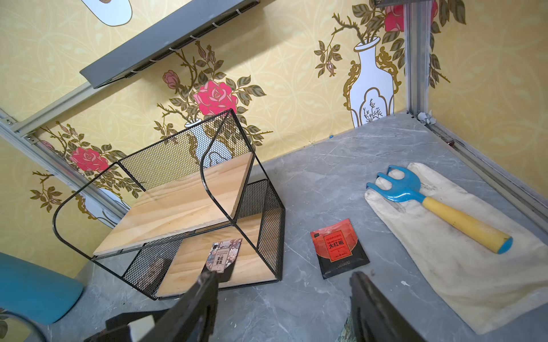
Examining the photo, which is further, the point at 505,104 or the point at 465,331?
the point at 505,104

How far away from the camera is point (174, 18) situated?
34.8cm

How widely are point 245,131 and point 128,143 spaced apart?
0.414 metres

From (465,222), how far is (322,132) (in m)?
0.430

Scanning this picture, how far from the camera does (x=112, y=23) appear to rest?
1.564 ft

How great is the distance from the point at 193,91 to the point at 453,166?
0.657 metres

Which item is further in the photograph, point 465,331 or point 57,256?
point 57,256

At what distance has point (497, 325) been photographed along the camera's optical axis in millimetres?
211

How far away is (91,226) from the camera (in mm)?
751

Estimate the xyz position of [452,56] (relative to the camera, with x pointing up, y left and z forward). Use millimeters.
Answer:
(236, -375, 418)

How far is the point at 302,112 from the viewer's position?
1.982ft

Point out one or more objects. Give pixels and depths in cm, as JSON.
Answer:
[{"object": "bright red tea bag", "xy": [337, 247], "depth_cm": 33.9}, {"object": "blue rake", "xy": [439, 207], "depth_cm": 30.2}, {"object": "pale glove", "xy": [459, 266], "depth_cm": 25.8}, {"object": "shelf", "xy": [184, 201], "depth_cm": 33.3}]

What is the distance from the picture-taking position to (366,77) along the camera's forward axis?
548 mm

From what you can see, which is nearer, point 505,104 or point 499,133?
point 505,104

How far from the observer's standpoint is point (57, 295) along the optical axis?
49.7cm

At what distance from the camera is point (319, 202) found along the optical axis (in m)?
0.437

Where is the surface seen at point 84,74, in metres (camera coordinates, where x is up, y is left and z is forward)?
(0.190, 0.408, 0.400)

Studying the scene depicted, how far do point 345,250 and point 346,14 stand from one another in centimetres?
50.4
